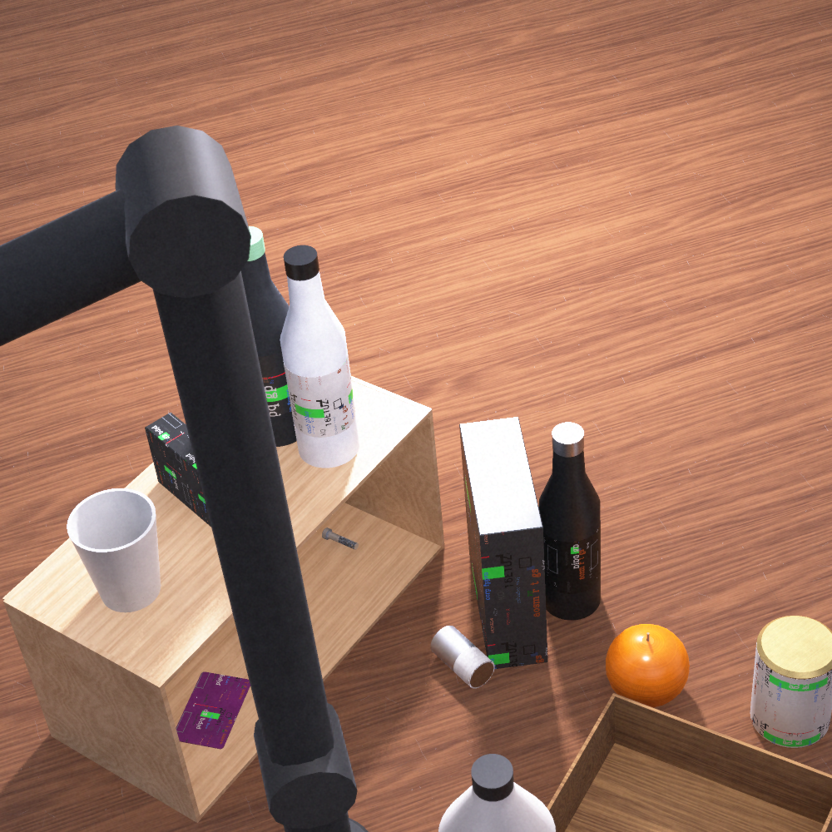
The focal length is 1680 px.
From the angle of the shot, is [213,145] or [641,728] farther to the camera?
[641,728]

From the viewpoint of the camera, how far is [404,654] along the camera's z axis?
1690 mm

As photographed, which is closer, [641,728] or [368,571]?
[641,728]

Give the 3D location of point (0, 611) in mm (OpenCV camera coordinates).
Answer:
(-438, 207, 1774)

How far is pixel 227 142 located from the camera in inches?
95.37

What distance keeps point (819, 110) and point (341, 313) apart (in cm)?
77.3

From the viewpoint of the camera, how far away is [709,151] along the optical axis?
2313mm

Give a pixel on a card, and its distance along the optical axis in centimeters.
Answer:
(212, 710), 164.8 centimeters

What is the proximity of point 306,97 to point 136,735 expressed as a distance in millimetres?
1244

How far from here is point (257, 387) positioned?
1.099 metres

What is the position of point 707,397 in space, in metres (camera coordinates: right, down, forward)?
(0.336, -0.022, 1.941)

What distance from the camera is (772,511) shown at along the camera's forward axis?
1798mm

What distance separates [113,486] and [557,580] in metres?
0.542

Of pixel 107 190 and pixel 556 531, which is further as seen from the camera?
pixel 107 190

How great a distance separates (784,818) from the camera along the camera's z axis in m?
1.511

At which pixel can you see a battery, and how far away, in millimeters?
(462, 656), 1641 millimeters

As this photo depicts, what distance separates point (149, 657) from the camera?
57.17 inches

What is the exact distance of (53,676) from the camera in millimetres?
1551

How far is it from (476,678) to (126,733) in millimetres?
342
